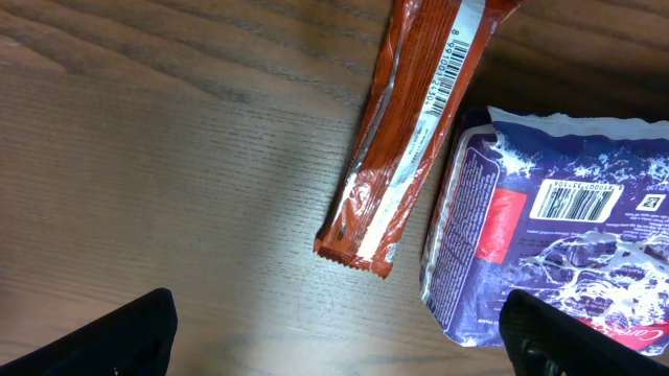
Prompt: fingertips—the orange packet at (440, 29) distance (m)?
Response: Something like 0.11 m.

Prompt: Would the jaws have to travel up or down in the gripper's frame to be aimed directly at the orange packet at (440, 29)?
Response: It's up in the gripper's frame.

